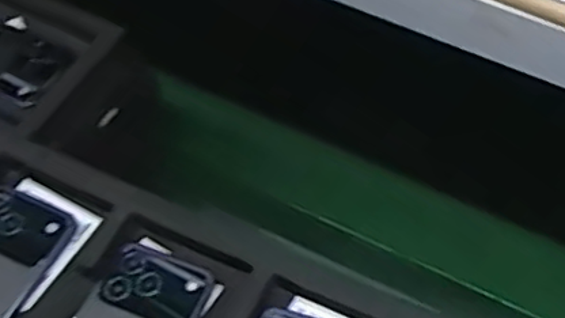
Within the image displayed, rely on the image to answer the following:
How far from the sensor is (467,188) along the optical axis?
34.70 inches

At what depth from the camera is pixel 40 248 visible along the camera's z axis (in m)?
0.564

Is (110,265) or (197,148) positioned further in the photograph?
(197,148)

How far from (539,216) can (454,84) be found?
196mm

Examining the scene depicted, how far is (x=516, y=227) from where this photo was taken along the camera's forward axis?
0.886 meters

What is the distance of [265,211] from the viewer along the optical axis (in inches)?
33.82

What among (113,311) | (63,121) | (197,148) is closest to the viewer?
(113,311)

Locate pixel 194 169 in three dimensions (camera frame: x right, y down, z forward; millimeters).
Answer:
(-91, 11, 818)

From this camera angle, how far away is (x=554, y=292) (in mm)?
878

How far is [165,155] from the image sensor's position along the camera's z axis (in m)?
0.804

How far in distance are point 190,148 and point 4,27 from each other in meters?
0.217

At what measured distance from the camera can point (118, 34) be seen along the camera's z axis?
75.7cm

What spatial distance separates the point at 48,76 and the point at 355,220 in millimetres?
364

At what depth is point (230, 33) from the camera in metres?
0.766

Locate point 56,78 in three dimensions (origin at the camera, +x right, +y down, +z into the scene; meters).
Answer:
(-0.217, -0.077, 0.769)

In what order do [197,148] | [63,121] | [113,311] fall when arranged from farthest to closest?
[197,148] → [63,121] → [113,311]

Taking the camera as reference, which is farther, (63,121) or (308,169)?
(308,169)

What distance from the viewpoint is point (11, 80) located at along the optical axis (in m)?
0.773

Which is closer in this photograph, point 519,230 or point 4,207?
point 4,207

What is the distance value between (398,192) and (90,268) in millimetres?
431

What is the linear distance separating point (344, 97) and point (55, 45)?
302mm

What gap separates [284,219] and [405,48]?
23.5 centimetres

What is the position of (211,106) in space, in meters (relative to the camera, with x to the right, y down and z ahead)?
(-0.073, -0.054, 0.806)
